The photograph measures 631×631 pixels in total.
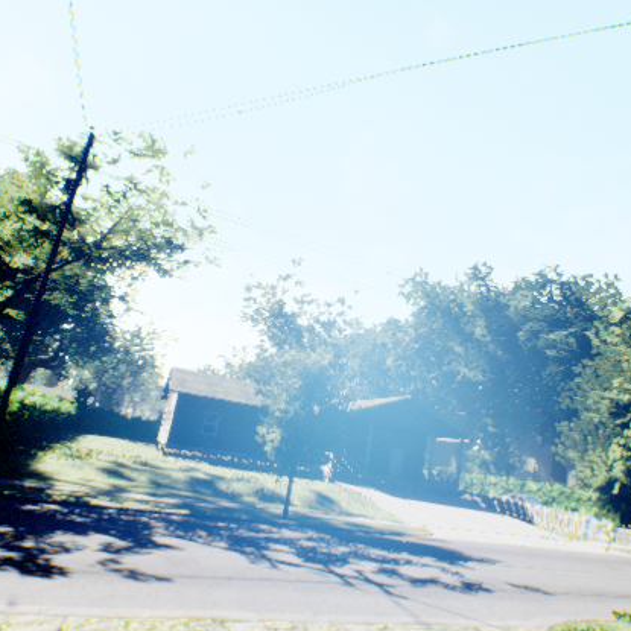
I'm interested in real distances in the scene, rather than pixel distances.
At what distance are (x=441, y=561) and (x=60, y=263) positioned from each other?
22.2 metres

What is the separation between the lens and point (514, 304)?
77.0m

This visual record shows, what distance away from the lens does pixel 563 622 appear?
8.90 metres

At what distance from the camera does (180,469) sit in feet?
81.9

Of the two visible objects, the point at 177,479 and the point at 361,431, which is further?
the point at 361,431

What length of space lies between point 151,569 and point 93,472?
13.8m

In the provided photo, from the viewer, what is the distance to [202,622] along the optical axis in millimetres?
6766

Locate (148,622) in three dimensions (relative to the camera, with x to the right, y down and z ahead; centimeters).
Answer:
(-221, 412, 655)

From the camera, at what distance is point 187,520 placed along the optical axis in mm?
14777

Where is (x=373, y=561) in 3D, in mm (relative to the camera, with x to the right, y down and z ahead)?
(1536, 6474, 12444)

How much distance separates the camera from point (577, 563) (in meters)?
17.1

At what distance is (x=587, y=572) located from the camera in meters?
15.5

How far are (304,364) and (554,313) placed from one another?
70.0 m

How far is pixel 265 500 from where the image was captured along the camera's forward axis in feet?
71.7

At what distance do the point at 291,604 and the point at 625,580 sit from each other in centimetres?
1324

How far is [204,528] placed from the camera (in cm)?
1391

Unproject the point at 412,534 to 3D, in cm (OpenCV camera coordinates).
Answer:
(374, 841, 1808)

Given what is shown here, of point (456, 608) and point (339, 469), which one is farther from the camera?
point (339, 469)

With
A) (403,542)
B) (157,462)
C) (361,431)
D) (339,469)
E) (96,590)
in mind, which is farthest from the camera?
(361,431)

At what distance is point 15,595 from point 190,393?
2658cm

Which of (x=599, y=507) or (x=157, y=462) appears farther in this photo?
(x=157, y=462)

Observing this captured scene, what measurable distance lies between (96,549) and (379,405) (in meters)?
24.8

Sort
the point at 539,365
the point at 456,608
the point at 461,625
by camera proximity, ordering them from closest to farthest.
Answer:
the point at 461,625
the point at 456,608
the point at 539,365
